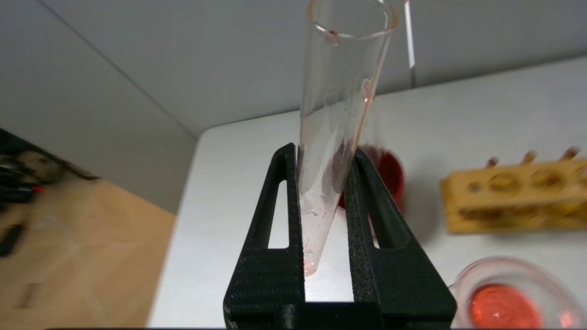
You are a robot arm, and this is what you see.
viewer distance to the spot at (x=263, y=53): 0.430 meters
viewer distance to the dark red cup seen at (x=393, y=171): 0.319 meters
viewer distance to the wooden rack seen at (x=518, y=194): 0.259 meters
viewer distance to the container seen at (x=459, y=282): 0.313 meters
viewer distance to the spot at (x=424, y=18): 0.369 meters
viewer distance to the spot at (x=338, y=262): 0.376 meters
